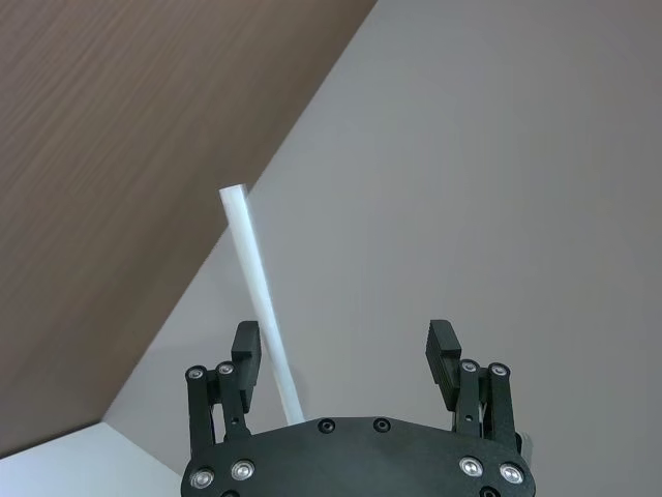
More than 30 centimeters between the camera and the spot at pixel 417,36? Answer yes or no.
yes
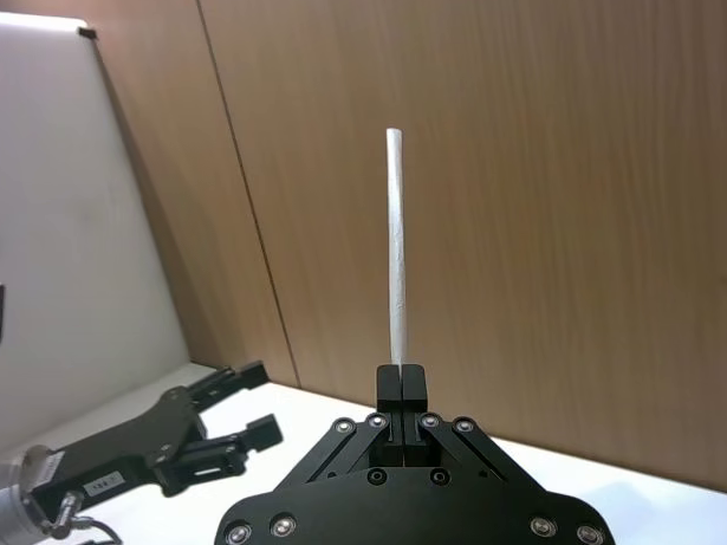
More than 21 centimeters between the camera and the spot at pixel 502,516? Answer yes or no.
no
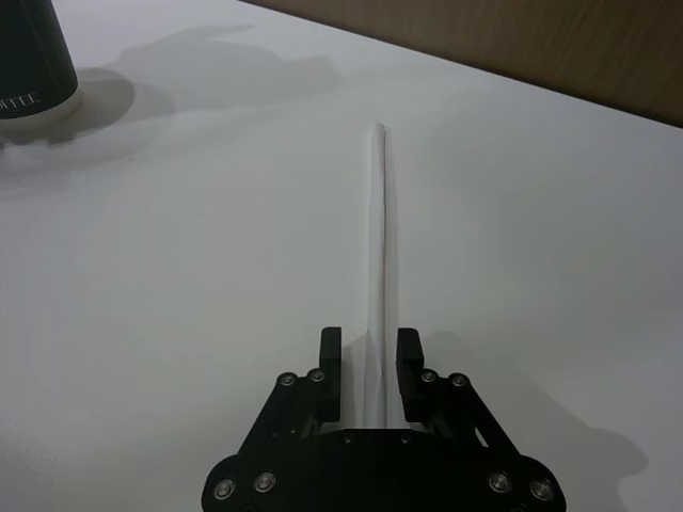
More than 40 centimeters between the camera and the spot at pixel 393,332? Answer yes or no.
no
